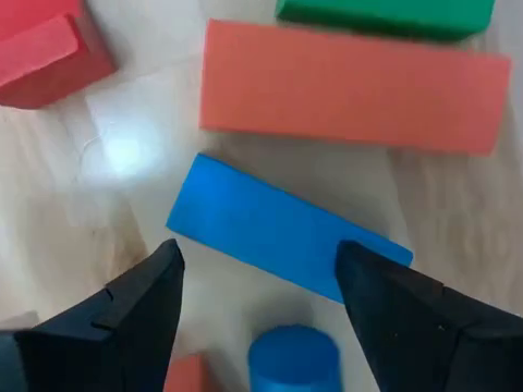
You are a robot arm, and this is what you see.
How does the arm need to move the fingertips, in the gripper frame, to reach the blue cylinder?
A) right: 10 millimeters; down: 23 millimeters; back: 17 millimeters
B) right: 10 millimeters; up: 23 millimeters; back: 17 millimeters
A
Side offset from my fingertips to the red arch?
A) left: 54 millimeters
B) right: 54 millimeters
A
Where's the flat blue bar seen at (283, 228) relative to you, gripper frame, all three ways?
Right: 6 millimeters; up: 14 millimeters; back: 6 millimeters
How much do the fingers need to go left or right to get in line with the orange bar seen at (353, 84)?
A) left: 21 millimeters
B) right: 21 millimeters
B
